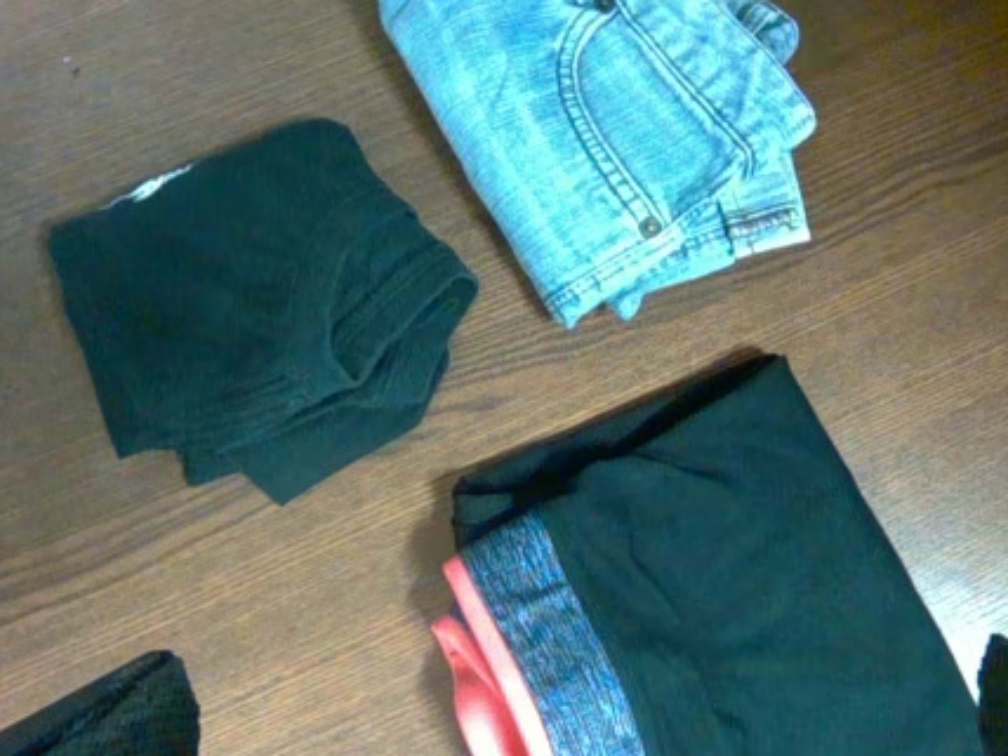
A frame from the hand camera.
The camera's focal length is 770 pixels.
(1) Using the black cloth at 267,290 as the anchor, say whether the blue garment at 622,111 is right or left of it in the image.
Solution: right
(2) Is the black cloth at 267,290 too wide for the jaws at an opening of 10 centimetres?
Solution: yes
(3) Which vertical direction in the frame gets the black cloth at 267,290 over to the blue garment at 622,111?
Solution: up
